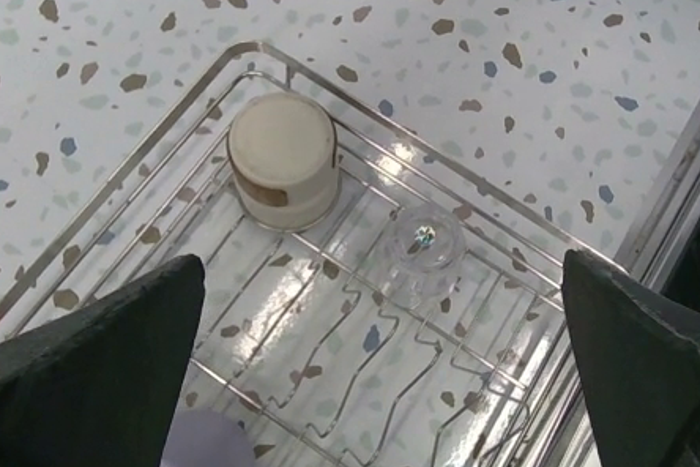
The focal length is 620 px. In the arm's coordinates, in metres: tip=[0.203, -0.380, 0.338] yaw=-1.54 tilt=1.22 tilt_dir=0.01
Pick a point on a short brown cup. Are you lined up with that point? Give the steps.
Short brown cup: pixel (282, 158)
Where the gripper would land if it went straight down: (369, 357)
Offset right in the image ≈ -0.057 m
Offset up in the image ≈ 0.108 m
Image right, in the arm's axes = (cos(yaw), sin(yaw)) = (cos(-1.54), sin(-1.54)) = (0.031, -1.000)
Image up, in the arm's axes = (-sin(yaw), cos(yaw)) = (1.000, 0.031)
Move = offset right · image right + offset up · image up = -0.057 · (0.031, -1.000) + 0.108 · (1.000, 0.031) = (0.106, 0.060) m
Target = tip + move = (0.203, -0.380) + (0.106, 0.060) = (0.309, -0.320) m
Distance to move = √(0.106² + 0.060²) = 0.122 m
Lined up (within 0.02 m)? 0.122 ≥ 0.02, so no
